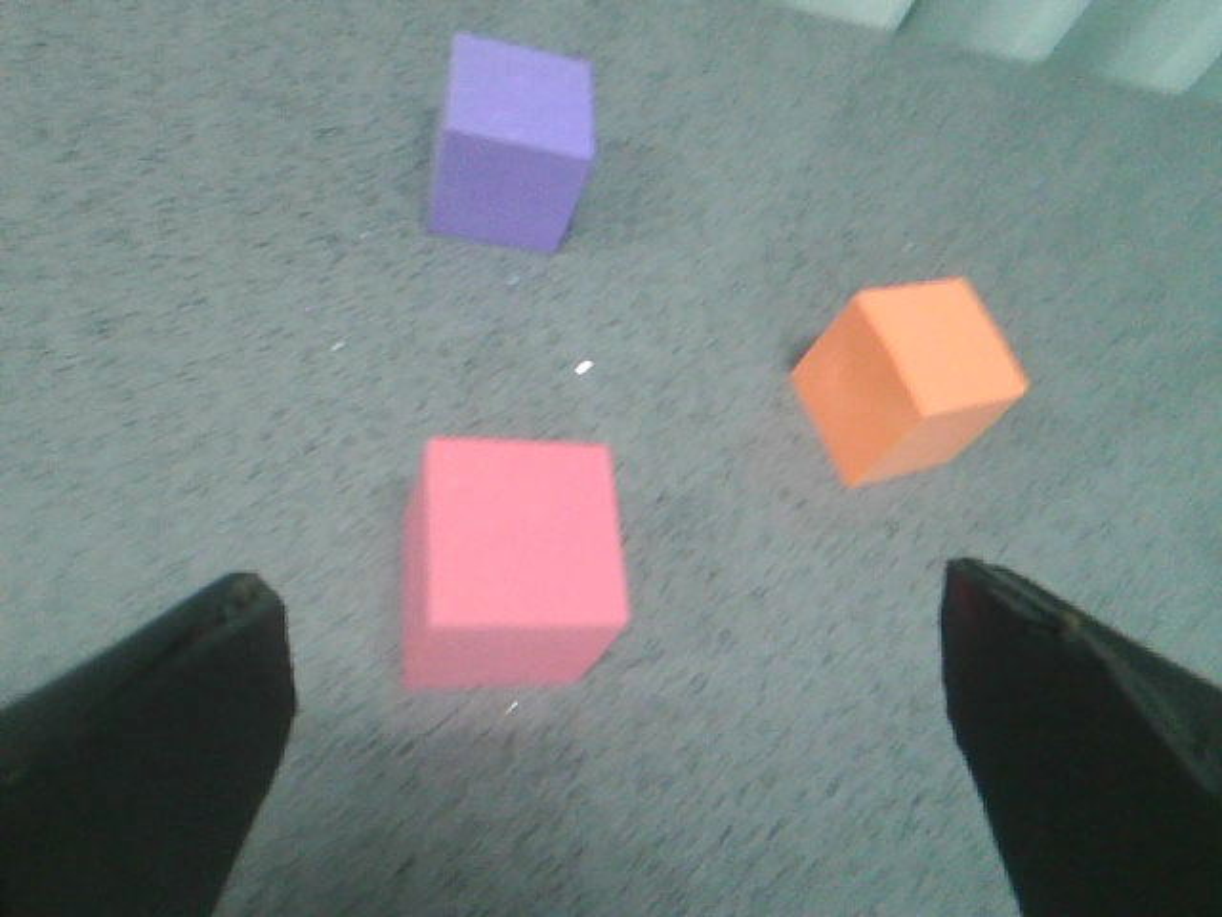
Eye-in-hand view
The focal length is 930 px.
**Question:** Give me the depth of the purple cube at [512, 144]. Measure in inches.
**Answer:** 14.8 in

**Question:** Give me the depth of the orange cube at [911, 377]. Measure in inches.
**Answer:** 14.5 in

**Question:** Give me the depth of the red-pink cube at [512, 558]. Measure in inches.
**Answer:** 10.9 in

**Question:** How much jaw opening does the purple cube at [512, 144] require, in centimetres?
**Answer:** 6.1 cm

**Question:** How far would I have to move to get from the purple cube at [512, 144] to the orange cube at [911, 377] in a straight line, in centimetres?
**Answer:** 18.3 cm

